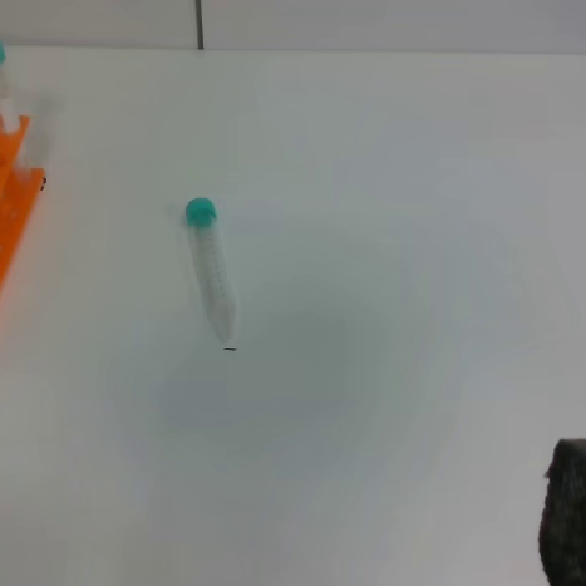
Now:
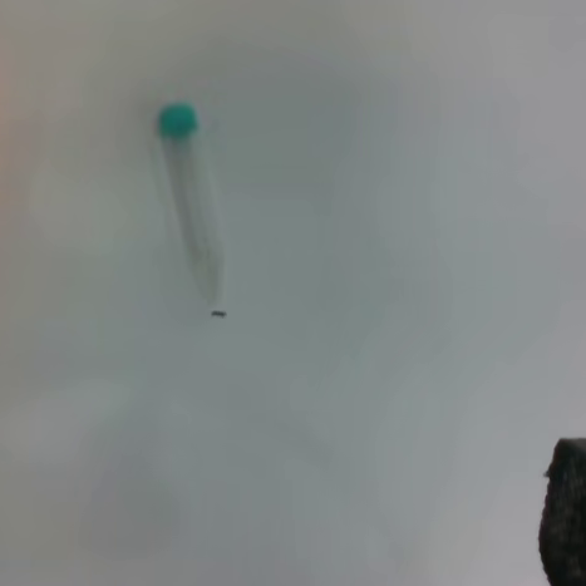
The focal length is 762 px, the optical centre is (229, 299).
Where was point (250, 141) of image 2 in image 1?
[257, 231]
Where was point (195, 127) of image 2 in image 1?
[214, 216]
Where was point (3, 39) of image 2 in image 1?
[63, 168]
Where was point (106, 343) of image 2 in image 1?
[134, 368]
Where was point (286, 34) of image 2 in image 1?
[285, 166]
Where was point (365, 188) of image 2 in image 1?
[353, 262]
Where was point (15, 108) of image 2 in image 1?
[69, 210]
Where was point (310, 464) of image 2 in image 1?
[314, 461]
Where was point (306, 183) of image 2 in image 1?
[304, 258]
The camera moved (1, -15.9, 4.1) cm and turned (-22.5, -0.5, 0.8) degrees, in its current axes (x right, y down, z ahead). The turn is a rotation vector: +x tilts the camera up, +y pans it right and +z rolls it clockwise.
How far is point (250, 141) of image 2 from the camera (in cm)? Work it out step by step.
Match in image 1: (257, 231)
Lens distortion: small
With the camera's turn undone = (257, 231) rotated by (22.5, 0.5, -0.8) degrees = (264, -100)
Parallax in y = -100 - 141 = -241 px
Pixels from centre = -100 - 299 = -399 px
Depth = (focal length × move down - pixels from centre × move ahead) / parallax = (762 × (-15.9) - (-399) × 4.1) / (-241) = (-12115.8 - (-1635.9)) / (-241) = -10479.9 / (-241) = 43.5 cm
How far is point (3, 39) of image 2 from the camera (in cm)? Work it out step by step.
Match in image 1: (63, 168)
Lens distortion: small
With the camera's turn undone = (63, 168) rotated by (22.5, 0.5, -0.8) degrees = (39, -178)
Parallax in y = -178 - 39 = -217 px
Pixels from centre = -178 - 299 = -477 px
Depth = (focal length × move down - pixels from centre × move ahead) / parallax = (762 × (-15.9) - (-477) × 4.1) / (-217) = (-12115.8 - (-1955.7)) / (-217) = -10160.1 / (-217) = 46.8 cm
